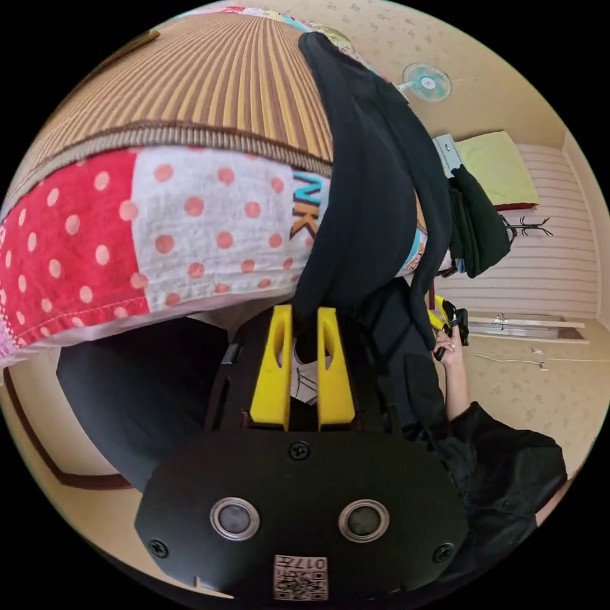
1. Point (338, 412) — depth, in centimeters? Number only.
6.3
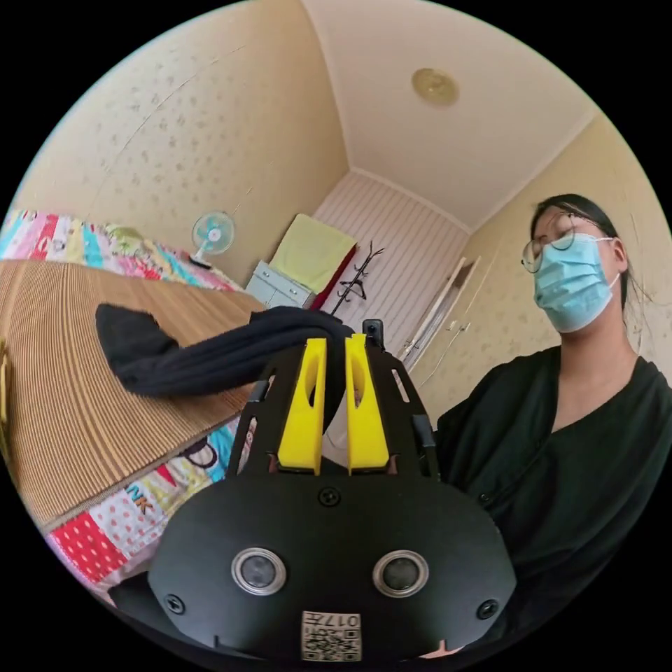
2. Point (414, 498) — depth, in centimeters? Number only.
4.5
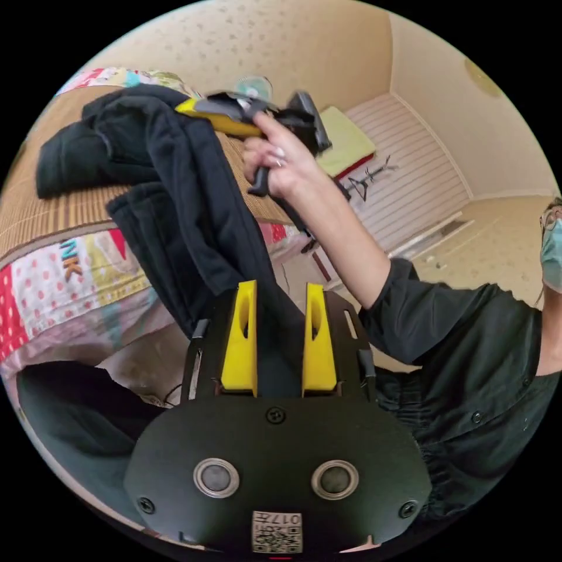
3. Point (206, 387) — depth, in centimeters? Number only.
5.8
